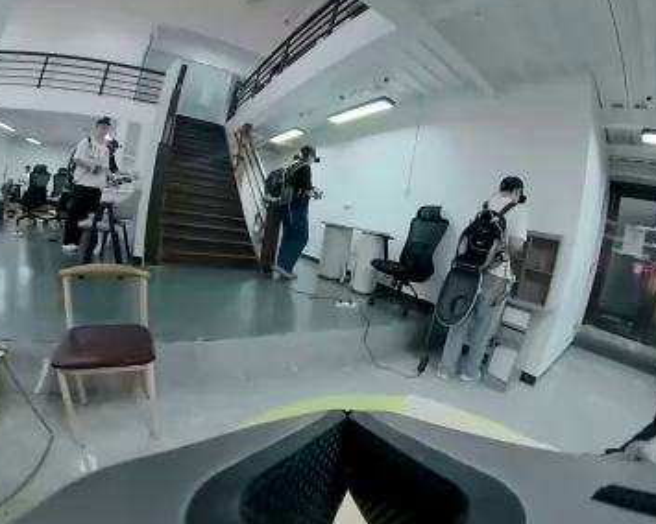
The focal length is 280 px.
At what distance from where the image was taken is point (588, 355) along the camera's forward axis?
9.082 feet

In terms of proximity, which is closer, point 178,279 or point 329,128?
point 178,279

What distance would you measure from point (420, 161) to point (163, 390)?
3318mm

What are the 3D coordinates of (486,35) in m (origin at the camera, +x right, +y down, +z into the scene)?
(1.298, -1.949, 1.776)

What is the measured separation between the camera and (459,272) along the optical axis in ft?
6.448

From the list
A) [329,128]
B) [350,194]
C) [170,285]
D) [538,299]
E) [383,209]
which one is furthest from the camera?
[329,128]

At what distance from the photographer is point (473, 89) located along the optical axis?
8.425 ft

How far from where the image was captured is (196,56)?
6.202 m

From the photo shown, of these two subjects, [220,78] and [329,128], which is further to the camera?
[220,78]

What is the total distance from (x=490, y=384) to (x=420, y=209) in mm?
1982

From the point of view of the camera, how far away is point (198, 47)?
230.36 inches

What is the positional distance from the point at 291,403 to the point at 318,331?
55.1cm

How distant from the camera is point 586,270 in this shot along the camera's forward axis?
7.898ft

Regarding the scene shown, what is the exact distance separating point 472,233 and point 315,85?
8.493 feet

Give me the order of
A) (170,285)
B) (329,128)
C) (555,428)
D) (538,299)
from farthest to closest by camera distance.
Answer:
(329,128) → (170,285) → (538,299) → (555,428)

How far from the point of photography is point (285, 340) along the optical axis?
1763mm

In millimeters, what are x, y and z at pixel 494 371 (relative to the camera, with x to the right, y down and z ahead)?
(1353, 901, 1949)

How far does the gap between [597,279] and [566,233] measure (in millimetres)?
3011

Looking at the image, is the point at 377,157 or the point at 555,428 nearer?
the point at 555,428

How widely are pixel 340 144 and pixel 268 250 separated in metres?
2.260

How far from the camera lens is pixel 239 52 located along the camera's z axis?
610.9 centimetres

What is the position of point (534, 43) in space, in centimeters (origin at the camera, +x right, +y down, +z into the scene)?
(169.3, -188.9, 164.2)

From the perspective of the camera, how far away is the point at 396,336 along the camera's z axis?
2383 mm
